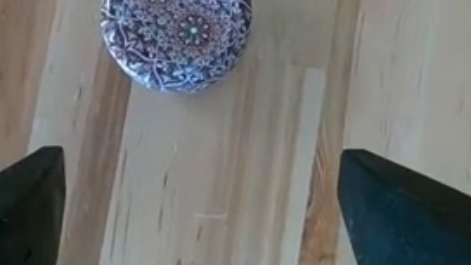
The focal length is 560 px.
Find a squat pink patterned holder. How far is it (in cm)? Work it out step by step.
Position in the image: (175, 16)
Opposite edges: (101, 16), (251, 16)
Size in the image = 251 - 101 = 150 px
Actual size ~ 6.1 cm
Depth = focal length * actual size / size in the image = 560 * 6.1 / 150 = 22.8 cm
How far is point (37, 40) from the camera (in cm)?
27.5
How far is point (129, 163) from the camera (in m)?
0.262
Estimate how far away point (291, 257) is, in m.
0.248
